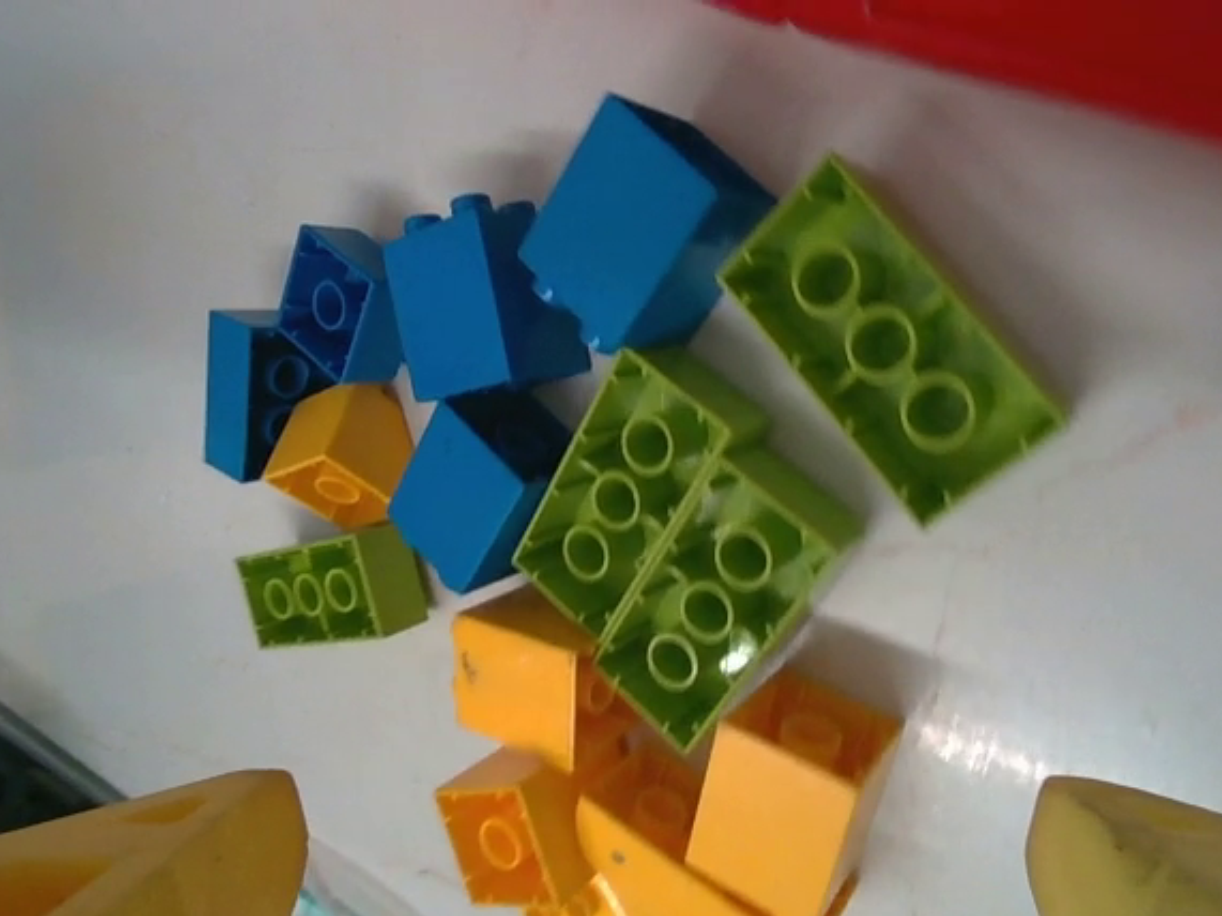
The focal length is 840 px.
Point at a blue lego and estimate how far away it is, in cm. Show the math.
Pixel: (476, 330)
Edge pixels: (458, 197), (504, 384)
Size in pixels = sqrt((504 - 458)**2 + (384 - 197)**2) = 193 px
Physical size ~ 4.3 cm
Distance = focal length * physical size / size in pixels = 840 * 4.3 / 193 = 18.7 cm
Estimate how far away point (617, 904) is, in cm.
21.8
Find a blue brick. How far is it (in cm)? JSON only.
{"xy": [491, 450], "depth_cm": 19.5}
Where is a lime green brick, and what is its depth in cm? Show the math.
Pixel: (865, 319)
Edge pixels: (773, 213), (995, 472)
Size in pixels = sqrt((995 - 773)**2 + (472 - 213)**2) = 341 px
Physical size ~ 6.2 cm
Distance = focal length * physical size / size in pixels = 840 * 6.2 / 341 = 15.3 cm
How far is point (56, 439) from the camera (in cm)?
37.1
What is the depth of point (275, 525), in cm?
29.7
